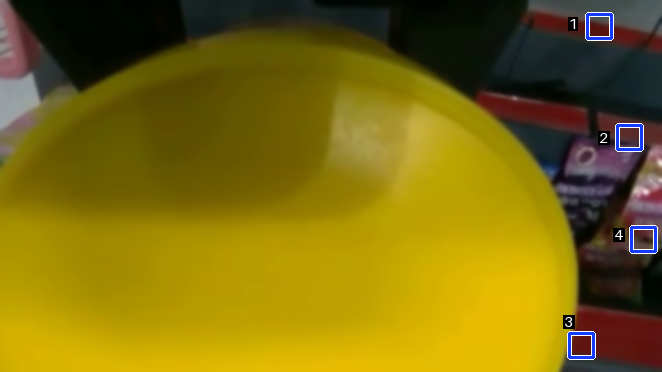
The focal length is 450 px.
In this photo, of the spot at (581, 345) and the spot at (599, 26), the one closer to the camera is the spot at (581, 345).
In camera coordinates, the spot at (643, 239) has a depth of 30.1 inches.
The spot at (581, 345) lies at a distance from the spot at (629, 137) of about 19.3 inches.
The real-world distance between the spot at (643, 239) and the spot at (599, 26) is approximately 19.7 inches.
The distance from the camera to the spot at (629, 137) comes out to 27.6 inches.
